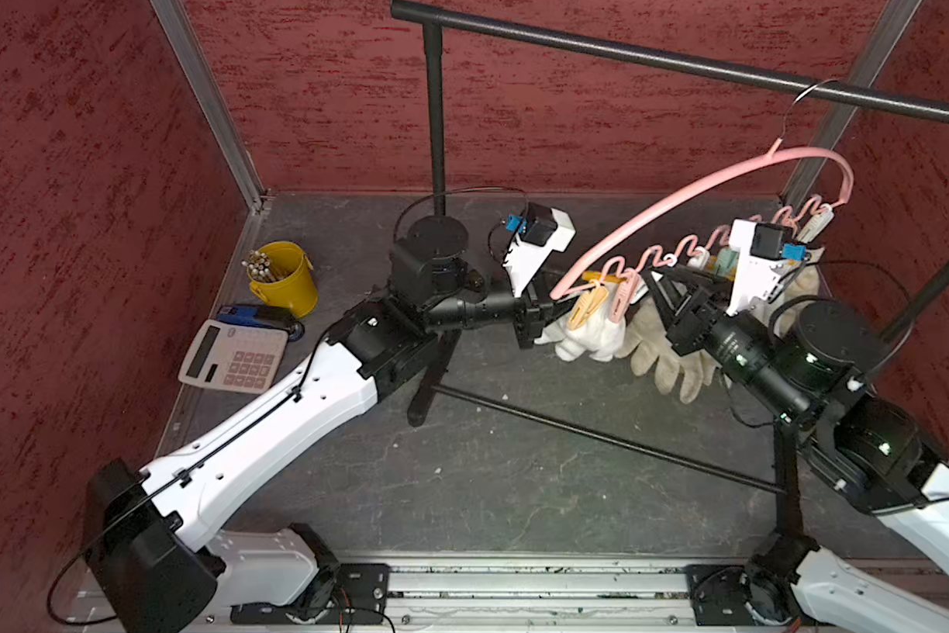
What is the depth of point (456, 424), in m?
0.910
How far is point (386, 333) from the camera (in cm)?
52.1
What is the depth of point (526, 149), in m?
1.162
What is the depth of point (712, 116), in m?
1.099
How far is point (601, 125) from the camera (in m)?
1.109
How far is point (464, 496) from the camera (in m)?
0.836
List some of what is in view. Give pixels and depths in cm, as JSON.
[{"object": "pink calculator", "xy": [243, 351], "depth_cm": 96.3}, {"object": "blue stapler", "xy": [277, 319], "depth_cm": 97.5}, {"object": "yellow cup", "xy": [282, 275], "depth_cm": 94.6}]
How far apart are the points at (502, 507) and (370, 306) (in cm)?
45.2
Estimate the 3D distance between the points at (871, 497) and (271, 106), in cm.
109.3
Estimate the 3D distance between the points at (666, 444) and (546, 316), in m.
0.472
